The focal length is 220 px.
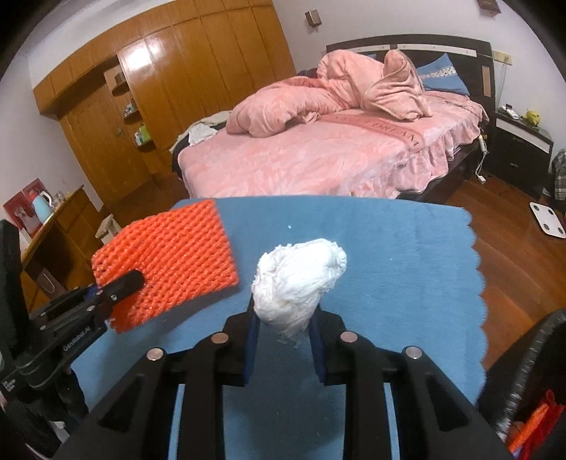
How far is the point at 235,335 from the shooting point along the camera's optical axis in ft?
0.268

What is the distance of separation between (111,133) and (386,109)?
3479 mm

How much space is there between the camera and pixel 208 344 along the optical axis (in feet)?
0.240

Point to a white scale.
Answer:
(547,219)

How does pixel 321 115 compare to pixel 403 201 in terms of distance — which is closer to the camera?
pixel 403 201

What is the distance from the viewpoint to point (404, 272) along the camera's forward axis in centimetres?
20.3

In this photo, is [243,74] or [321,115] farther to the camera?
[243,74]

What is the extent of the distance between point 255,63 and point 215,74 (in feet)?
2.053

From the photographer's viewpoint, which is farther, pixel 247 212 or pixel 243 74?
pixel 243 74

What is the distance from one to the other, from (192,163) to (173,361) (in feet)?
3.286

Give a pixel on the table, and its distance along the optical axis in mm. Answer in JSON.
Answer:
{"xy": [407, 265], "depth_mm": 207}

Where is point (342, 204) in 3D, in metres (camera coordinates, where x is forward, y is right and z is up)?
(0.307, 0.087, 0.054)

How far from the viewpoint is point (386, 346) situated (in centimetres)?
15.7

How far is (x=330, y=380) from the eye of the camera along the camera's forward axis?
0.064m

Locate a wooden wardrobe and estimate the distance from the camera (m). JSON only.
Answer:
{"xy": [184, 71], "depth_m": 1.958}

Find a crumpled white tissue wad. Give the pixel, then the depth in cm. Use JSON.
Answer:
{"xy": [301, 280], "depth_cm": 9.3}

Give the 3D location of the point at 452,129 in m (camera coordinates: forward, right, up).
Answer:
(0.688, 0.797, 0.529)

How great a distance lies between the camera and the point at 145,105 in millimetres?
1953

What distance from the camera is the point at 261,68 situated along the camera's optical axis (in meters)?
2.439

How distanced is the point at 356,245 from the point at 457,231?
0.145 metres

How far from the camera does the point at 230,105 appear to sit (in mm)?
2564
